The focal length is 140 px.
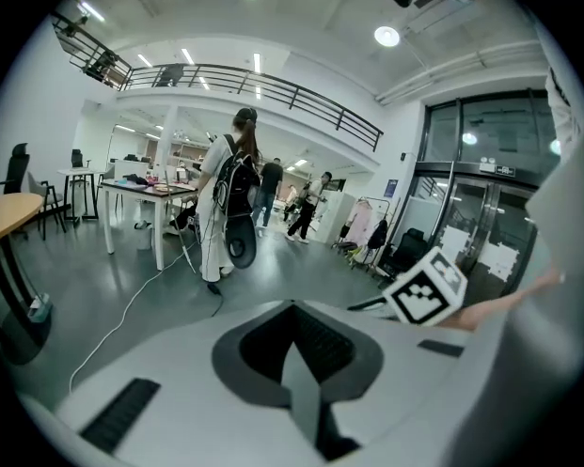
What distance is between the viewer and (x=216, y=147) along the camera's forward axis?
2.700 ft

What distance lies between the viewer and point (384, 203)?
313.5 centimetres

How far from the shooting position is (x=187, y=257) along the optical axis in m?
1.280

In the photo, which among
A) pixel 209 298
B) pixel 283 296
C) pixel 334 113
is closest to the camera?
pixel 209 298

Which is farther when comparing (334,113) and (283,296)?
(334,113)

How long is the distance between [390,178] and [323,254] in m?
2.607

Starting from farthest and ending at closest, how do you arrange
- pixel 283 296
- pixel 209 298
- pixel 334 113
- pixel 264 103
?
pixel 334 113 → pixel 264 103 → pixel 283 296 → pixel 209 298

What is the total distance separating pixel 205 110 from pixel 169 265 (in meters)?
3.500

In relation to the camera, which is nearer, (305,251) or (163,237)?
(163,237)

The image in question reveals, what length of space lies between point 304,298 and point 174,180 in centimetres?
219.7

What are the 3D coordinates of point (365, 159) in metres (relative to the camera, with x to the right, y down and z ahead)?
(2.129, -2.166, 3.556)

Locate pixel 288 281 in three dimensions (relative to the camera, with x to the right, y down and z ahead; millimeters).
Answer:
(-48, 591, 1695)

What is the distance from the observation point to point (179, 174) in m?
1.591

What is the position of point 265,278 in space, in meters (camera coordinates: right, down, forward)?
(-0.308, 0.529, 1.605)

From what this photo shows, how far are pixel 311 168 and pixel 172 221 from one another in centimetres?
491.1

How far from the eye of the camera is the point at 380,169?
3373mm

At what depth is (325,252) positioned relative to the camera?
337.1 cm

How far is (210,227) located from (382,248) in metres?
3.485

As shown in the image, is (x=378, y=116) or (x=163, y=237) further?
(x=378, y=116)

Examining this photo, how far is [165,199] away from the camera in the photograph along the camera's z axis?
0.957 meters

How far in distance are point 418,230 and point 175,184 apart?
405.5cm

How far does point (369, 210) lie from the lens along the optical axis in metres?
3.464

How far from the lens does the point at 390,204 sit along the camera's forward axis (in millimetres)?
2978
